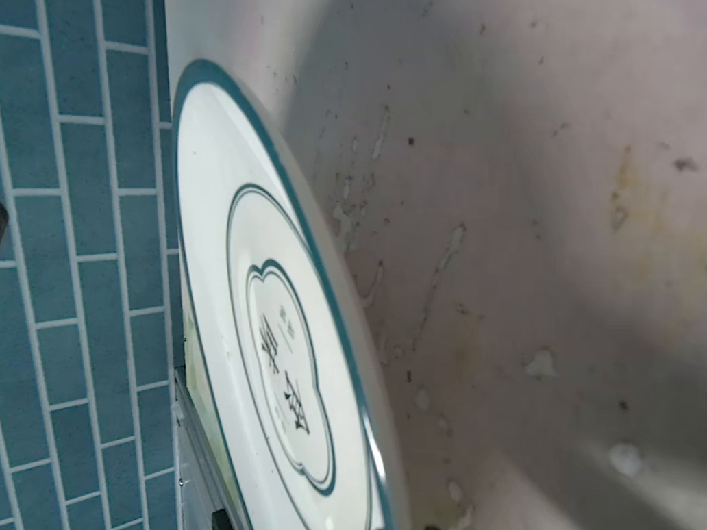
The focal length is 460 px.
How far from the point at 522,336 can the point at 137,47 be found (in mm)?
468

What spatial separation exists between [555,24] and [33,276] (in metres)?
0.511

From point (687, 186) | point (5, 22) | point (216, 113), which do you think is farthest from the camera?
point (5, 22)

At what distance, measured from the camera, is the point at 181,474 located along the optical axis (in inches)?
24.55

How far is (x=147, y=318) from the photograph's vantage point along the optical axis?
53.0 centimetres

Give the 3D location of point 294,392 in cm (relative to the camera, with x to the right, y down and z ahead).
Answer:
(-1.8, 3.9, 15.2)

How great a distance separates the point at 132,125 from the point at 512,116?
1.491 ft

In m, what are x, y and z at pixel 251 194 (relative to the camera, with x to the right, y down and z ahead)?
(-0.030, -0.019, 0.144)

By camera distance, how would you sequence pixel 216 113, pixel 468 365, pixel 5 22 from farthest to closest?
pixel 5 22, pixel 216 113, pixel 468 365

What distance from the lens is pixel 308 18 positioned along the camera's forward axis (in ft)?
0.578

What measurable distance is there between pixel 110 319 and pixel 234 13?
37.3cm

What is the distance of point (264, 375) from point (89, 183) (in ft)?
1.240

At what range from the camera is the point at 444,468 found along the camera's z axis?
0.127 metres

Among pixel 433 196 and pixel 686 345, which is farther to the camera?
pixel 433 196

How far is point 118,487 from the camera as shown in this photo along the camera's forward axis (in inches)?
23.09

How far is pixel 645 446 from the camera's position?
0.249 ft

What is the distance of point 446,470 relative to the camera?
0.416 feet

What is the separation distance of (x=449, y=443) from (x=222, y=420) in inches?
5.17

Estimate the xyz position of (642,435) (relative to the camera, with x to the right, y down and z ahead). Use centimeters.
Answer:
(5.1, 2.8, 7.7)

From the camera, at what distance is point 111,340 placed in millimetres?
519

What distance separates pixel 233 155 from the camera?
14.6 centimetres

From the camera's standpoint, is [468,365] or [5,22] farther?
[5,22]

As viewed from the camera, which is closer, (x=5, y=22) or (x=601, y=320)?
(x=601, y=320)
